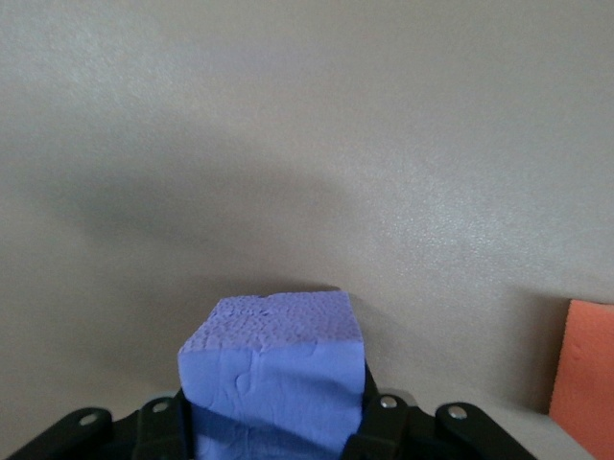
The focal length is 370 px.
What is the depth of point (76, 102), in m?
0.169
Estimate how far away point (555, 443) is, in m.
0.181
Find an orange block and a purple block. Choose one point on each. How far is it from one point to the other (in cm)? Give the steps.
Orange block: at (582, 397), depth ~ 16.0 cm
Purple block: at (271, 369), depth ~ 11.4 cm
Difference in the image plane ~ 13.4 cm
Depth difference = 16.0 - 11.4 = 4.6 cm
Distance = sqrt(difference in the image plane**2 + depth difference**2) = sqrt(13.4**2 + 4.6**2) = 14.2 cm
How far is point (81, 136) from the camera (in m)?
0.170
